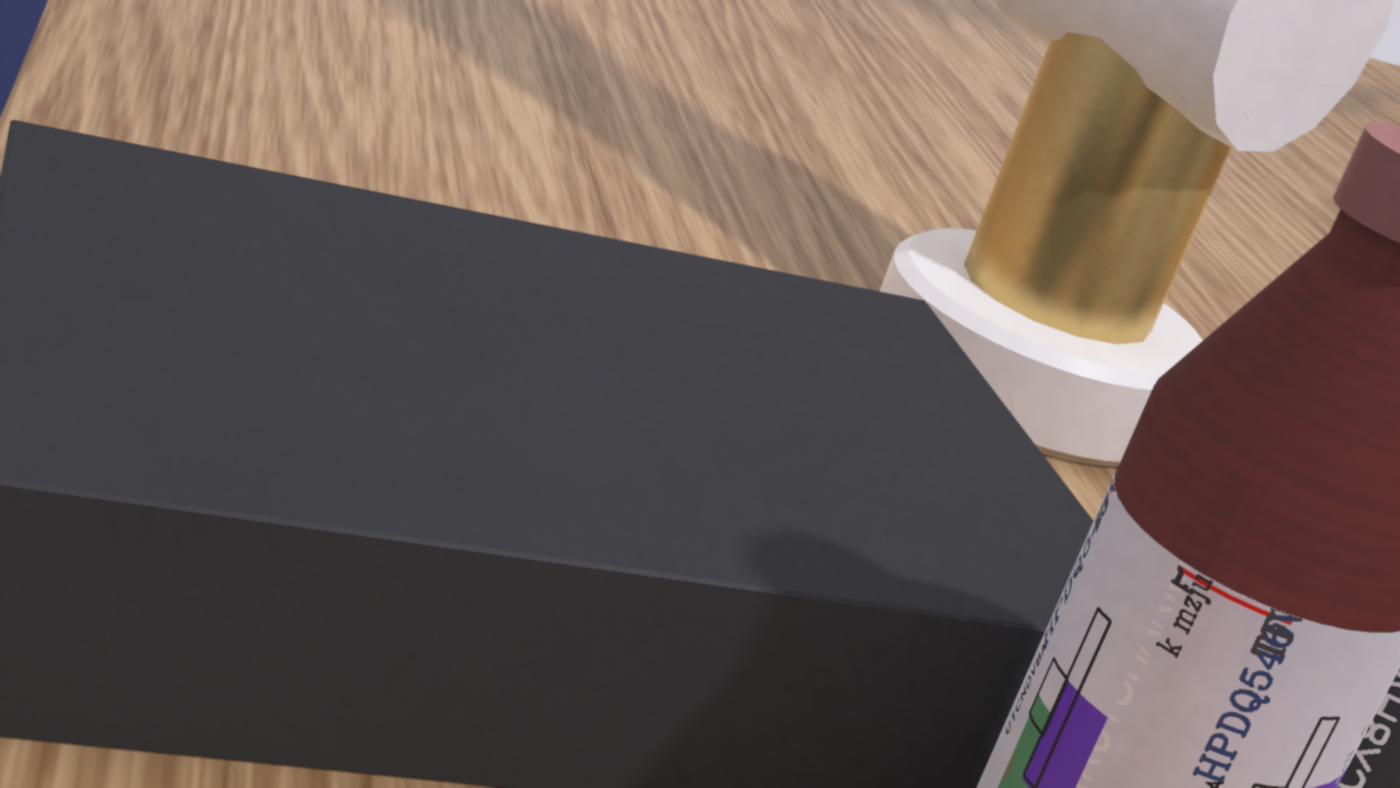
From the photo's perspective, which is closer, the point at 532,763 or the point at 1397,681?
the point at 1397,681

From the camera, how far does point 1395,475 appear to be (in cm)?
34.5

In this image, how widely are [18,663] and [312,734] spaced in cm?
5.8

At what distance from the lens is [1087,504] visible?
25.79 inches

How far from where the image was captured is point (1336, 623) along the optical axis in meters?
0.35

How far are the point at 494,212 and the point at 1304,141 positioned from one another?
676 mm

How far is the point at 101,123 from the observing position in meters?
0.69

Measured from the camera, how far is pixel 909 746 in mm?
451

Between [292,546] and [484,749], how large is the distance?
6.3 centimetres

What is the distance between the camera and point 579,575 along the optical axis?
0.41m

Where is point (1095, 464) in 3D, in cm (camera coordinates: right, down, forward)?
(12.9, 2.3, 68.5)

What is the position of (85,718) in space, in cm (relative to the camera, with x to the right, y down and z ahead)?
(-11.7, 6.2, 39.8)

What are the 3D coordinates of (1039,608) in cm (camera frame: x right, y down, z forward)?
(7.3, 4.6, 45.2)

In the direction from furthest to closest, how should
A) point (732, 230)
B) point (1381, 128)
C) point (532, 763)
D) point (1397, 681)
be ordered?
point (732, 230), point (532, 763), point (1397, 681), point (1381, 128)

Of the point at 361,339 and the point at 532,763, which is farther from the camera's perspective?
the point at 361,339

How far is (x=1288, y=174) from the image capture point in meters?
1.15

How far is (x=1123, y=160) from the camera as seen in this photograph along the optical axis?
0.66m

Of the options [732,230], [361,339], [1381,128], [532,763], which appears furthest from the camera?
[732,230]

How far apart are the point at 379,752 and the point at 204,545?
60 millimetres

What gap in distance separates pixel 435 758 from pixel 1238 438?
173 millimetres

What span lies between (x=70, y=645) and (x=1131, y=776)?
195mm

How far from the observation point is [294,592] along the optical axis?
39.6cm
